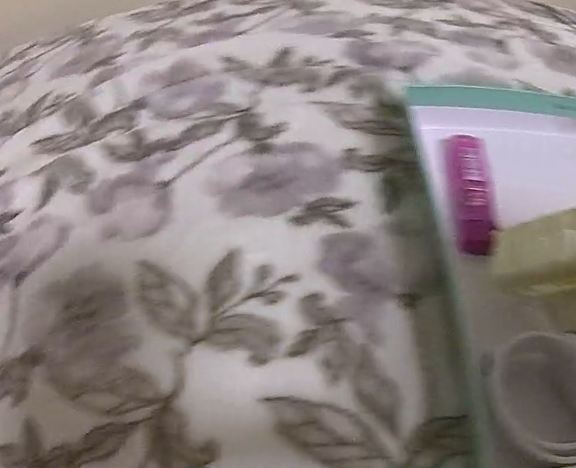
Depth reading at pixel x=473, y=225?
1) 8.8 in 2) 4.8 in
Answer: 1
distance camera pixel x=406, y=264
1) 2.1 in 2) 4.3 in 3) 8.9 in 4) 18.4 in
Answer: 3
Please verify whether the lens is less than 10 in from pixel x=304, y=4.
1) No 2) Yes
Answer: 1
Estimate depth: pixel x=355, y=227.
1) 4.5 in 2) 43.0 in 3) 20.2 in 4) 9.5 in
Answer: 4
